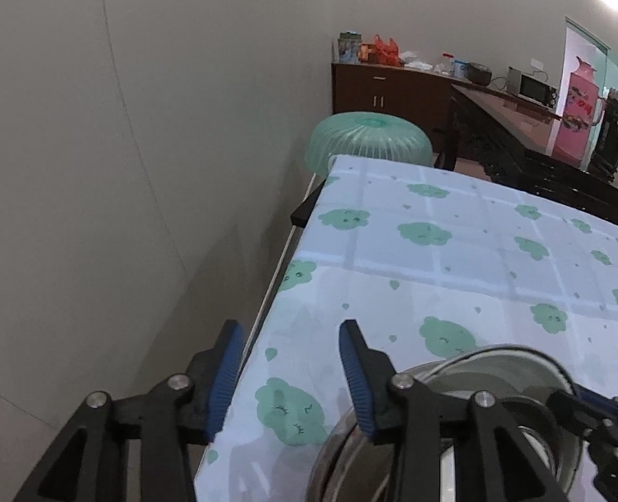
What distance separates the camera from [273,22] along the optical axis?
2.494 feet

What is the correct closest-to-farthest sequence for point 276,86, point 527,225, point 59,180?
1. point 59,180
2. point 527,225
3. point 276,86

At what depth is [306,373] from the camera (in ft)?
0.734

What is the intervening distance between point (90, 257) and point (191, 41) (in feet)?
1.434

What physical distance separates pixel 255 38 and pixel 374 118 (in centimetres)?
67.4

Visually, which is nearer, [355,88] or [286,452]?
[286,452]

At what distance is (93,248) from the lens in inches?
11.93

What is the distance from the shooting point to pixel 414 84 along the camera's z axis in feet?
6.641

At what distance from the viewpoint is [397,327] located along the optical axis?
0.833 ft

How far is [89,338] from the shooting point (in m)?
0.298

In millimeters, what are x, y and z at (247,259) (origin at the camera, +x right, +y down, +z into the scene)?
(-189, 25, 868)

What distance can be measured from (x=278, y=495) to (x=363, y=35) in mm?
2951

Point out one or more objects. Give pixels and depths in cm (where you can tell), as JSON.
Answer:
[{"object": "grey wall", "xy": [88, 170], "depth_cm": 27.5}, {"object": "pink thermos", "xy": [581, 110]}, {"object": "green plastic food cover", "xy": [367, 138], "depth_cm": 99.7}]

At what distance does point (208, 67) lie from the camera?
0.485 meters

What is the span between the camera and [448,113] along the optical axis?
1.368 m

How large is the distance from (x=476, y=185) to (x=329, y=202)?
0.289 m

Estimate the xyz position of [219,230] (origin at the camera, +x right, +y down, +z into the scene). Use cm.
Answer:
(-21.9, -5.0, 66.9)

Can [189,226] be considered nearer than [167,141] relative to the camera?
No
